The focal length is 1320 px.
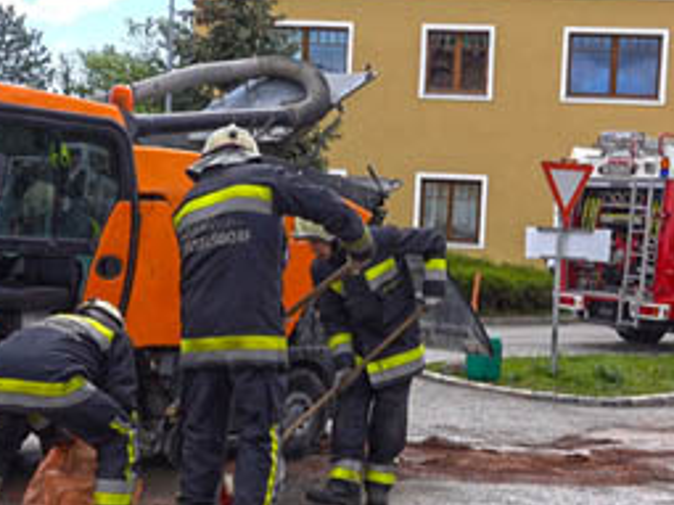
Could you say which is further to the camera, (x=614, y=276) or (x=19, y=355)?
(x=614, y=276)

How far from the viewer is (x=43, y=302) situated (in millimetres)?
7083

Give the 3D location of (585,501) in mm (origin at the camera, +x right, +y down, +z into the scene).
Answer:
(1501, 1499, 7844)

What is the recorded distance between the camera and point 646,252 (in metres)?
18.8

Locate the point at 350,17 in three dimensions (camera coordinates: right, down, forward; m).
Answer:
(0.33, -5.62, 31.99)

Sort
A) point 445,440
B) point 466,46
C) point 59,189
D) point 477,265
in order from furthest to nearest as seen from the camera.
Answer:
1. point 466,46
2. point 477,265
3. point 445,440
4. point 59,189

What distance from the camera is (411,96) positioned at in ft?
105

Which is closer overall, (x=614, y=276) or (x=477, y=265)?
(x=614, y=276)

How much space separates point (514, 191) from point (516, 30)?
12.4 ft

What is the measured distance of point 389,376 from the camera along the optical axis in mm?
7340

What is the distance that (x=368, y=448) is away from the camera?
7479 mm

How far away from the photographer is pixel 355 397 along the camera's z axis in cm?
741

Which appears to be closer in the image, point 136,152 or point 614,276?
point 136,152

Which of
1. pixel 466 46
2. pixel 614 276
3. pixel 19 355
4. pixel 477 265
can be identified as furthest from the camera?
pixel 466 46

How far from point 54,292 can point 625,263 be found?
13228 millimetres

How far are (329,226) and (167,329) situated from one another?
163 centimetres

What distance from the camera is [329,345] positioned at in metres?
7.80

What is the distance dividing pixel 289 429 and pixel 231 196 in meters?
2.15

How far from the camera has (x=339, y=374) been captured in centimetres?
820

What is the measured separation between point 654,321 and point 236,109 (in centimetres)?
1033

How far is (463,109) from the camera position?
31.9 meters

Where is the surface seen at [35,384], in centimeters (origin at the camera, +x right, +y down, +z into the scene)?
(-133, 58, 585)

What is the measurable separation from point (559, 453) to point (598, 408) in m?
3.10
